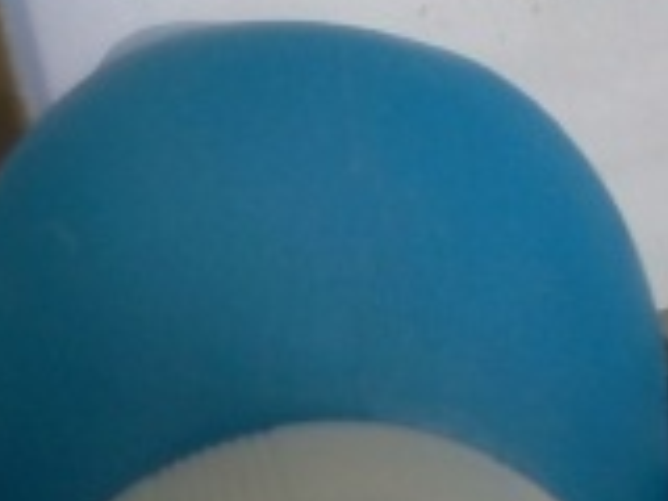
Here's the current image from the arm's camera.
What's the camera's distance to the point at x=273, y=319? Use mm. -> 69
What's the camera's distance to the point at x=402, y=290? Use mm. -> 73
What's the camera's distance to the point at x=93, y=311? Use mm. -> 68
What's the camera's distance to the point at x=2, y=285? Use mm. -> 70
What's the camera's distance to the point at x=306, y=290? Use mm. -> 71
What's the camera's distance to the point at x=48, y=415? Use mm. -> 67
